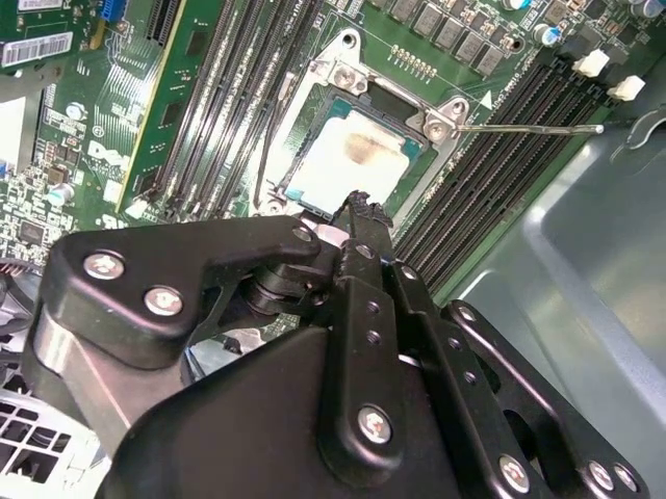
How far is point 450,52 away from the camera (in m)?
0.169

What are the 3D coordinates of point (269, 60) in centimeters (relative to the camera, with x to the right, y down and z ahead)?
(-2.6, -7.8, 17.0)

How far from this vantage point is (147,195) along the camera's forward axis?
0.620ft

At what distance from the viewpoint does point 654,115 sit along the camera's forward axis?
0.165 m

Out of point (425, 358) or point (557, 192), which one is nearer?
point (425, 358)

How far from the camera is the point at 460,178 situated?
0.654 ft

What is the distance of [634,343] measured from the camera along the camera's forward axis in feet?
0.455

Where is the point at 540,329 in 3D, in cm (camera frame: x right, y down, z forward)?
(9.0, 3.5, 17.5)

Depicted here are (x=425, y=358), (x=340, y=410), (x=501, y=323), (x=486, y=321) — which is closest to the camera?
(x=340, y=410)

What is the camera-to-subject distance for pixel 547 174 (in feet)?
0.654

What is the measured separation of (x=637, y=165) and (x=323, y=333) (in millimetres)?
160

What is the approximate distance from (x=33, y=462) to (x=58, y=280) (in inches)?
8.88

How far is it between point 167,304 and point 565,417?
0.089 meters

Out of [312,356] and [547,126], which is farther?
[547,126]

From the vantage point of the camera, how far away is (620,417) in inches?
5.19

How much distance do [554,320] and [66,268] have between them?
17.4cm

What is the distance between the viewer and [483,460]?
0.065 metres

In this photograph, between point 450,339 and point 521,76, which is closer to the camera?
point 450,339

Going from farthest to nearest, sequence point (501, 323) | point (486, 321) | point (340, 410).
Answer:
1. point (501, 323)
2. point (486, 321)
3. point (340, 410)

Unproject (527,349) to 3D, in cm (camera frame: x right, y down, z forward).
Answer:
(8.4, 4.4, 17.7)

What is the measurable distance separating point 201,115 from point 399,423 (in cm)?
16.0

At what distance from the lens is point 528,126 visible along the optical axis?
0.605ft

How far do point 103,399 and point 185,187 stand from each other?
153mm
